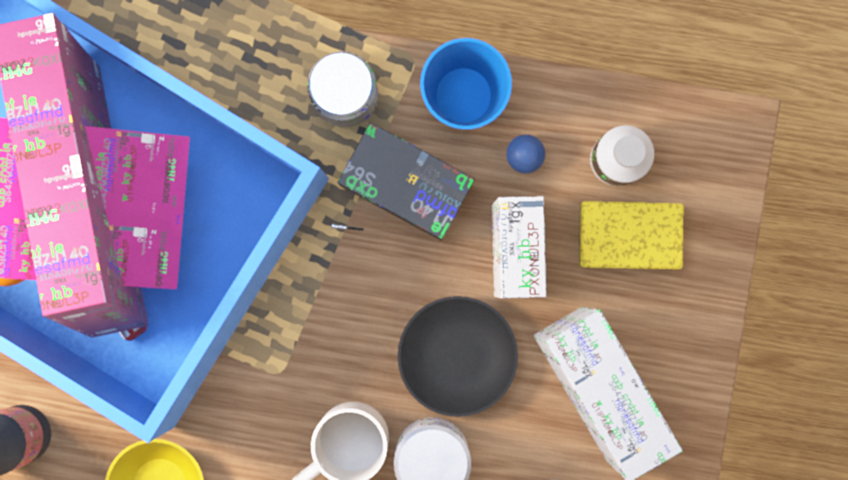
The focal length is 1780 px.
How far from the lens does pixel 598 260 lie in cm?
179.2

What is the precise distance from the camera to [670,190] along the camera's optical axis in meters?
1.824

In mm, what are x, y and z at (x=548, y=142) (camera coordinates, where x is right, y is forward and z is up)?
(127, 1825, 100)

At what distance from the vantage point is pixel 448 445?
1.708 meters

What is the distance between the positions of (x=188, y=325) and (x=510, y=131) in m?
0.384

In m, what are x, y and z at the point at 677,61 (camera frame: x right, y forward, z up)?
(0.376, 2.643, 0.265)

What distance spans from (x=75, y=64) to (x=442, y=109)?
38.1cm

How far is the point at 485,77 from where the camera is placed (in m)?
1.816

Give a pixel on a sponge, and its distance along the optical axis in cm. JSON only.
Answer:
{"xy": [631, 235], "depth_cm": 179.2}

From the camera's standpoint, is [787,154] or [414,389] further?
[787,154]

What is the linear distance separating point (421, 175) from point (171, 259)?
0.852 feet

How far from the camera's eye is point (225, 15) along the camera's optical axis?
5.995 ft

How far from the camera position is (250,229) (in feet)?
5.968

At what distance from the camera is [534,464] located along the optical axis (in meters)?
1.817

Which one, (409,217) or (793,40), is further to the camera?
(793,40)

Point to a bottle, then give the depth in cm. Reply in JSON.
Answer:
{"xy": [622, 156], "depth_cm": 171.1}

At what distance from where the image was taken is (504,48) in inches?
104.07

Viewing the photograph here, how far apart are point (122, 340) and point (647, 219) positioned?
1.794 feet

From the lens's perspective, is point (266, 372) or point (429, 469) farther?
point (266, 372)
